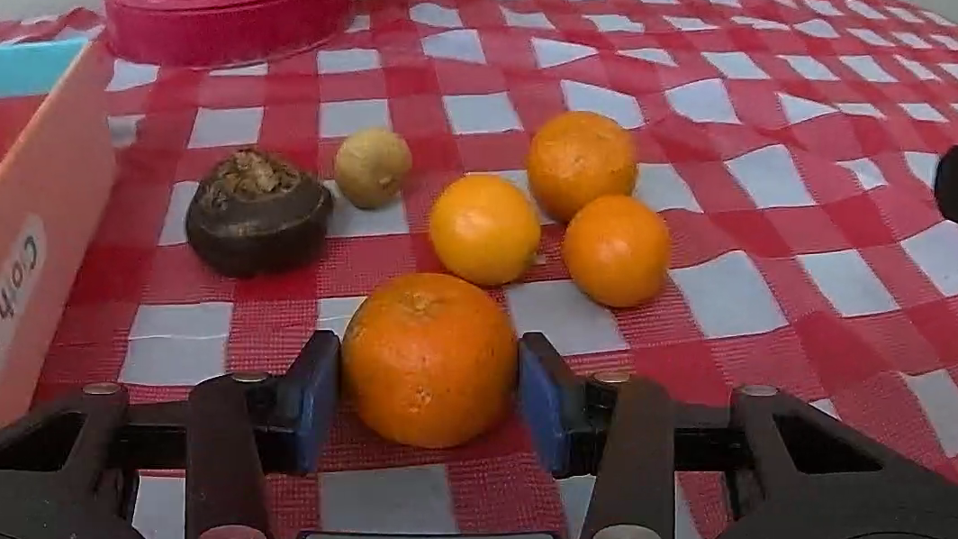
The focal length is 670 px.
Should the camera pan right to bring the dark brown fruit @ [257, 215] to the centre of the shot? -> no
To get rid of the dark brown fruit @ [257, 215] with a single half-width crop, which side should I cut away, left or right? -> left
